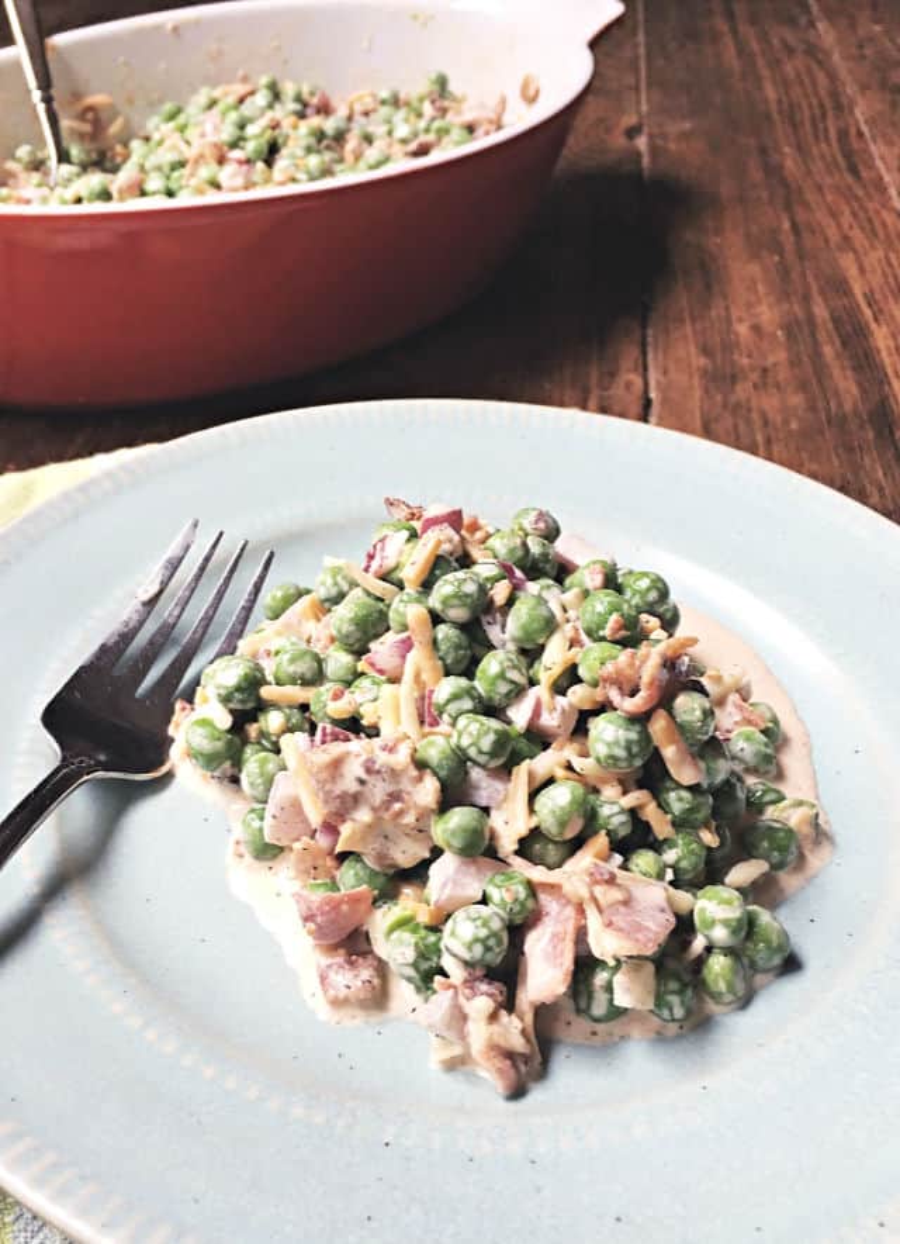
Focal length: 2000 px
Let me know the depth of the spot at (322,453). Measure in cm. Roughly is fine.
Roughly 44 cm.

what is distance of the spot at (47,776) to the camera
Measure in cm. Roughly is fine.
Roughly 35 cm.

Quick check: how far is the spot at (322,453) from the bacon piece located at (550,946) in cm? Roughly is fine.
Roughly 15 cm.

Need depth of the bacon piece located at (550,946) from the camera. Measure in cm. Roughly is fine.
Roughly 32 cm.

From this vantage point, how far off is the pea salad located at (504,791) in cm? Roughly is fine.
Roughly 34 cm.

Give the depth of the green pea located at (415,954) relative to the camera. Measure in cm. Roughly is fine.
Roughly 33 cm.

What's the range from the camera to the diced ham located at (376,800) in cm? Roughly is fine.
Roughly 33 cm.

